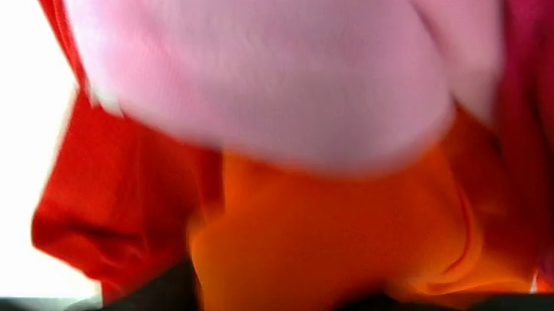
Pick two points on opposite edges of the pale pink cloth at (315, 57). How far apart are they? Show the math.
Physical size: about 8.0 cm
Edges: (81, 57), (500, 57)
Size in the image = 500 - 81 = 419 px
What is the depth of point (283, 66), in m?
0.065
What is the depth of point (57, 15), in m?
0.112
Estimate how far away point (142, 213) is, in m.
0.107
